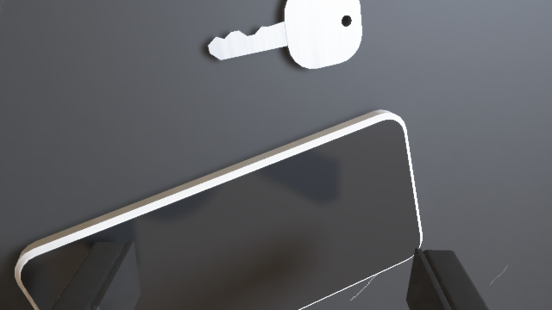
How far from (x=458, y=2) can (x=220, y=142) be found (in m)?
0.10

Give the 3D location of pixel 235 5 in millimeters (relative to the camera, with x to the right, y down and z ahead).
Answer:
(-13, -48, 140)

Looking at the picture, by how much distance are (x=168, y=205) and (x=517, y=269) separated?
18.7cm

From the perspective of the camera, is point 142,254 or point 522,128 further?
point 522,128

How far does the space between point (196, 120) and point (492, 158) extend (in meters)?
0.14

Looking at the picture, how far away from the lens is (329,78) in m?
0.16

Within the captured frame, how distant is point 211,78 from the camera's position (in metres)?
0.15

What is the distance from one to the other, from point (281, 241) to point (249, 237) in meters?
0.01

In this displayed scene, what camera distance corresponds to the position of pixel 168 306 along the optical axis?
0.528ft

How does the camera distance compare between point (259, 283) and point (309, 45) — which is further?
point (259, 283)

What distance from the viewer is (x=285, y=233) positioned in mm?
166

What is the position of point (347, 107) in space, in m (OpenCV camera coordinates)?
(0.027, -0.018, 0.165)

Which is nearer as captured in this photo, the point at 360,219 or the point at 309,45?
the point at 309,45

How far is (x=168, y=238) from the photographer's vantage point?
152 millimetres

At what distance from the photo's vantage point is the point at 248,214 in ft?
0.52

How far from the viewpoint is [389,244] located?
0.18 meters

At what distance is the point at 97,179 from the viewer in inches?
5.73
